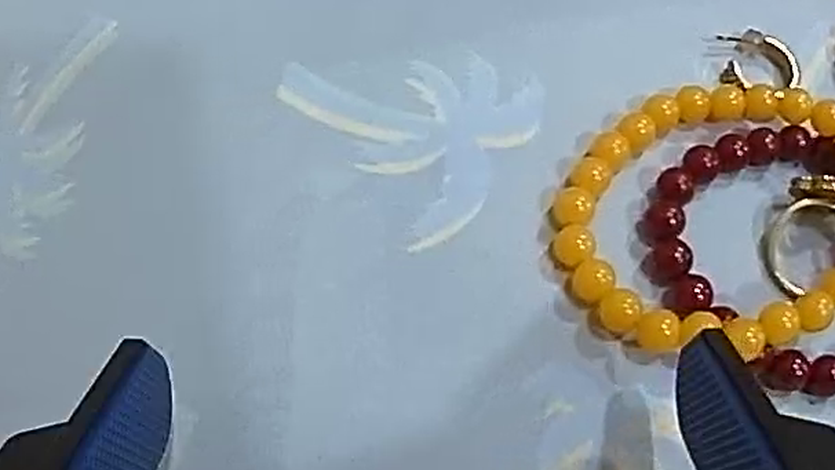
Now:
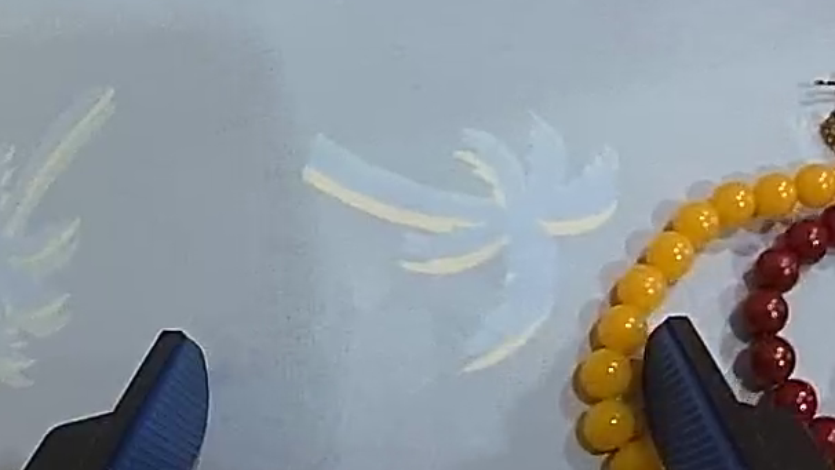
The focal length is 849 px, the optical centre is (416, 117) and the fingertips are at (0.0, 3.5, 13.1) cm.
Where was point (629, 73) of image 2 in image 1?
[556, 23]
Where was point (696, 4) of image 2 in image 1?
out of view
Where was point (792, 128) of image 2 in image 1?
[696, 73]
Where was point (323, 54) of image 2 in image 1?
out of view
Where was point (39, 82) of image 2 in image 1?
[46, 18]
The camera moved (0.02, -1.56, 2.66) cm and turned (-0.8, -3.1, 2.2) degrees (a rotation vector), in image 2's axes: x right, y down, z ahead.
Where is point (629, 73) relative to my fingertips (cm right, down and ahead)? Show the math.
Match in image 1: (556, 23)
Lens distortion: small
With the camera's turn undone = (556, 23) rotated by (0.8, 3.1, -2.2) degrees = (600, 4)
Disparity in y = 4 − 73 = -69 px
Pixels from centre = 4 − 117 = -113 px
Depth = (focal length × move down − pixels from centre × move ahead) / disparity = (849 × (-1.56) − (-113) × 2.66) / (-69) = (-1324.44 − (-300.58)) / (-69) = -1023.86 / (-69) = 14.8 cm
Right of the camera = (x − centre x) × depth / focal length = (629 − 416) × 14.8 / 849 = 3.7 cm
Down from the camera = (y − centre y) × depth / focal length = (73 − 117) × 14.8 / 849 = -0.8 cm
Offset = (right, down, depth) − fingertips = (3.7, -0.8, 14.8) − (0.0, 3.5, 13.1) = (3.7, -4.3, 1.7) cm
Is that point where the fingertips would close? no
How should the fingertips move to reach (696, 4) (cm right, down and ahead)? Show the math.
Match in image 1: out of view, so can't triangulate
Depth by eye ≈ 15.6 cm
Right of the camera ≈ 5.4 cm
Down from the camera ≈ -2.2 cm
Offset = (right, down, depth) − fingertips = (5.4, -2.2, 15.6) − (0.0, 3.5, 13.1) = (5.4, -5.7, 2.5) cm
Is that point where the fingertips would close? no
